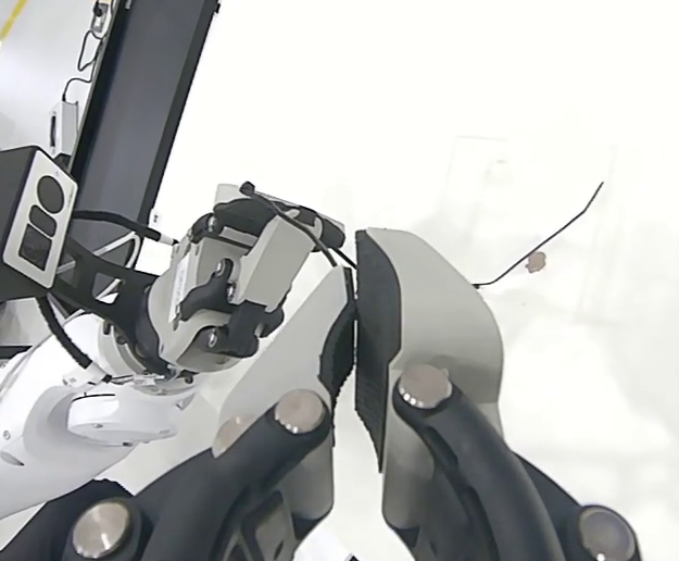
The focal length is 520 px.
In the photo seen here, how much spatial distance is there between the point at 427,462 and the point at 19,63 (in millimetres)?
3353

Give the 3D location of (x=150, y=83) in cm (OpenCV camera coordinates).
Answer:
(-39.2, -39.3, 103.8)

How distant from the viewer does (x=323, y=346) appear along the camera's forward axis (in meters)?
0.099

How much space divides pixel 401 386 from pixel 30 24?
337.3cm

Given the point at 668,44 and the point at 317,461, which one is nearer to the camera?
the point at 317,461

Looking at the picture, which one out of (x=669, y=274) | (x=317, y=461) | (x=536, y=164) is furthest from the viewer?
(x=536, y=164)

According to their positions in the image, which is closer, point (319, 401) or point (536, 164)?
point (319, 401)

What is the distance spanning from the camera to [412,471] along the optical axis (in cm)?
8.4

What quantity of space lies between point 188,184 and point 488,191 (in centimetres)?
33.8

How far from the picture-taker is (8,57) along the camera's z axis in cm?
281.0

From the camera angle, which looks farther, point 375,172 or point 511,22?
point 375,172

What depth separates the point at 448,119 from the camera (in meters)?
0.355

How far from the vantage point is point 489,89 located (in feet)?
1.099

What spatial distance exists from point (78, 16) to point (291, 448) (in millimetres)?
2840

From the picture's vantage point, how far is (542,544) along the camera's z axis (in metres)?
0.066

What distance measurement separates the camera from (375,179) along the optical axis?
39.3cm

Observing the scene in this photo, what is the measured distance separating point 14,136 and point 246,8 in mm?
2643

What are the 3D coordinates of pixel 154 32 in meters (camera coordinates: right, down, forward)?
(-0.396, -0.512, 1.056)

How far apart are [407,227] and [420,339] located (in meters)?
0.284

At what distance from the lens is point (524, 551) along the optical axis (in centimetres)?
6.5

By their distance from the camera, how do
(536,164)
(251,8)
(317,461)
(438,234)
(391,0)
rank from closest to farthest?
(317,461) → (536,164) → (438,234) → (391,0) → (251,8)

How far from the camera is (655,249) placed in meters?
0.268

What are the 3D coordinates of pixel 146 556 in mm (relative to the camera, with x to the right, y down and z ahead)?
(-24, 34, 68)
